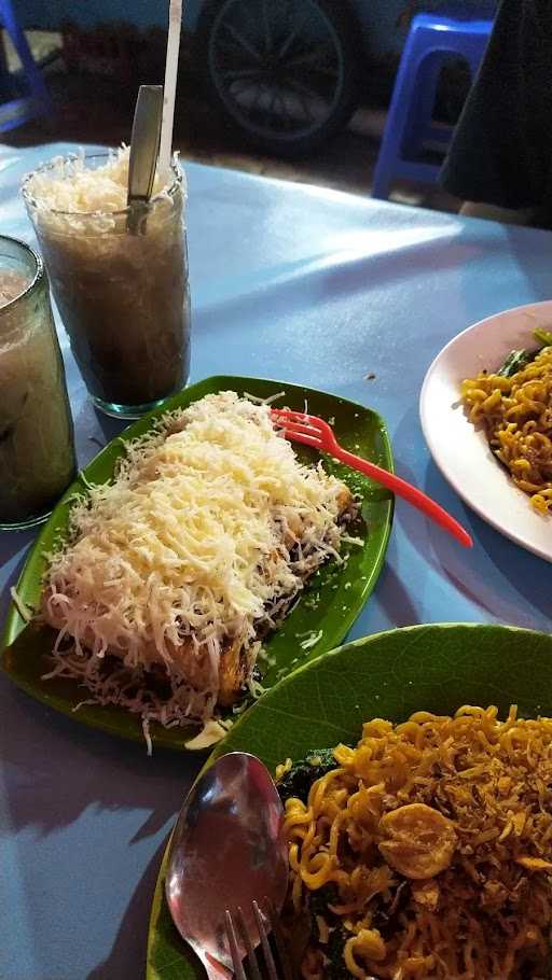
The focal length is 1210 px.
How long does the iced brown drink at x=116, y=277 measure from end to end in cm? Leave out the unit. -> 11.5
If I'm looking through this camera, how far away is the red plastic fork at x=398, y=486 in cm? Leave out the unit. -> 50.7
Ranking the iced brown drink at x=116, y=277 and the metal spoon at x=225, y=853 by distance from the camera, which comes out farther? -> iced brown drink
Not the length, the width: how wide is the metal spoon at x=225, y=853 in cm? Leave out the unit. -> 3.9
